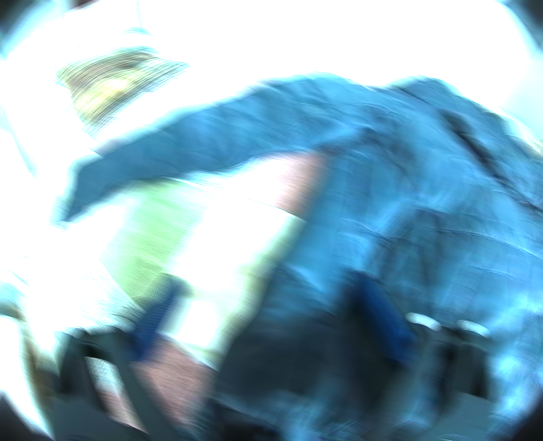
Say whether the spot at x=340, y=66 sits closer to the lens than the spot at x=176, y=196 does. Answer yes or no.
No
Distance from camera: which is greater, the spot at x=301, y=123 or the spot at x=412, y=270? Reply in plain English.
The spot at x=301, y=123 is the farther one.
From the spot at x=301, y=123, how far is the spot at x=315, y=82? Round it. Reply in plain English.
Around 4 inches.
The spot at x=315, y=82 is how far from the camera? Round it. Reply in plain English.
Somewhere near 9 inches.
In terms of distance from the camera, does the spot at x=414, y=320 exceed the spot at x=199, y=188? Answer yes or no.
No
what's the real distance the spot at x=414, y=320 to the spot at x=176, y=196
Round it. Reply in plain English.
That's roughly 7 inches.
